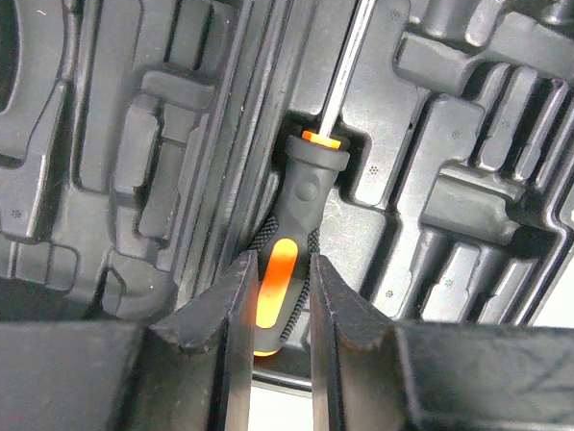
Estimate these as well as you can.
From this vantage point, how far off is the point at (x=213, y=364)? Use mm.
Estimated at 65 mm.
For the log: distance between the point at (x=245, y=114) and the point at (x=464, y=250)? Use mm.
Just about 112 mm.
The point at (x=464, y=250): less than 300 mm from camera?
yep
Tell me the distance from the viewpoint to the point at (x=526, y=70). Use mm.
148 mm, roughly.
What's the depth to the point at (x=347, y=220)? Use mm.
I'd say 165 mm.
